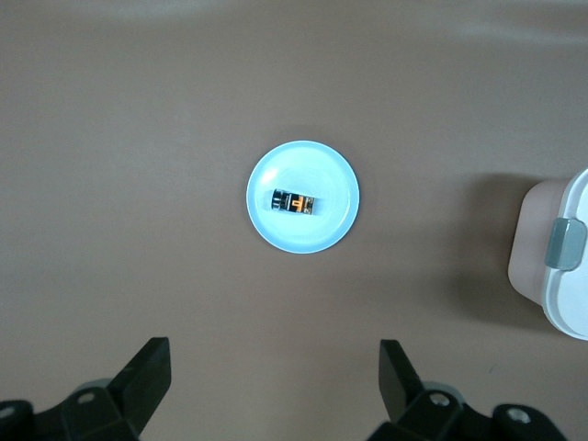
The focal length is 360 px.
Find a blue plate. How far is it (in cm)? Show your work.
Position in the image: (308, 239)
Endpoints: (252, 171), (353, 222)
Size in pixels = √((353 - 252)² + (222 - 171)²) = 113 px
Physical size ≈ 18.9 cm
Depth = focal length · physical size / size in pixels = 360 · 18.9 / 113 = 60.2 cm
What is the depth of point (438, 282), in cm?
61.2
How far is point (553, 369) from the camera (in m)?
0.618
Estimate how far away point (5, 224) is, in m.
0.627
